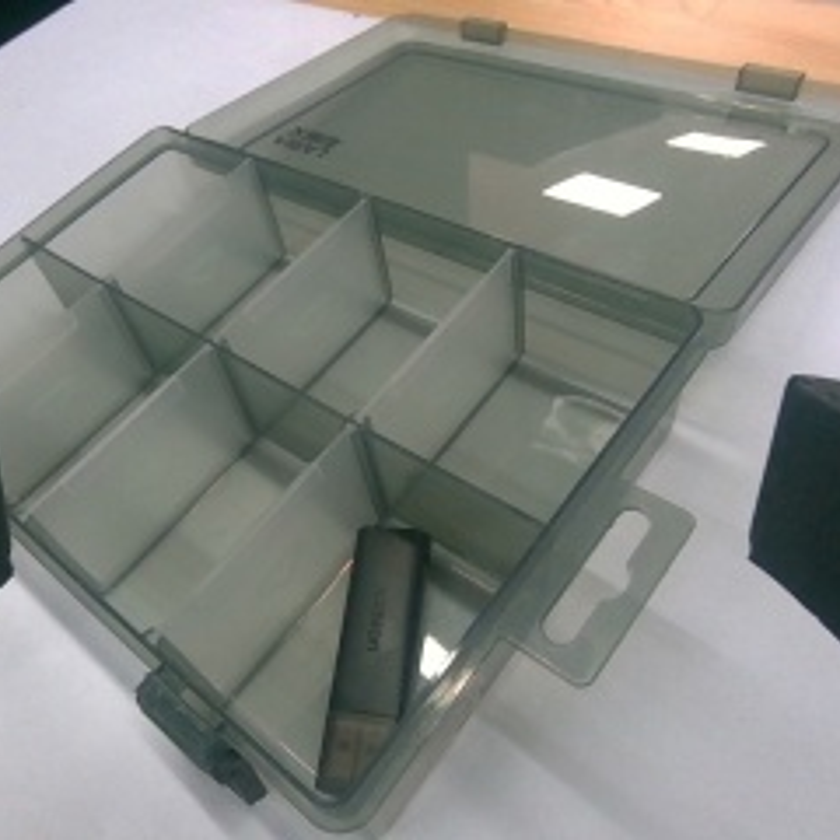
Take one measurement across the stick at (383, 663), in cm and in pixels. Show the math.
Physical size: about 1.7 cm
Opposite edges: (336, 656), (412, 668)
Apparent size = sqrt((412 - 336)^2 + (668 - 656)^2) = 77 px
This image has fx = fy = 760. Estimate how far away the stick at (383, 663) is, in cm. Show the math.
Distance = focal length * physical size / apparent size = 760 * 1.7 / 77 = 16.8 cm
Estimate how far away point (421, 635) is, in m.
0.178
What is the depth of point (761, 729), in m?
0.152
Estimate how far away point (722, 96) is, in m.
0.270
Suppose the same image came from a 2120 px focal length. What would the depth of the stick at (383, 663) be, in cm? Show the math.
Distance = focal length * physical size / apparent size = 2120 * 1.7 / 77 = 46.8 cm
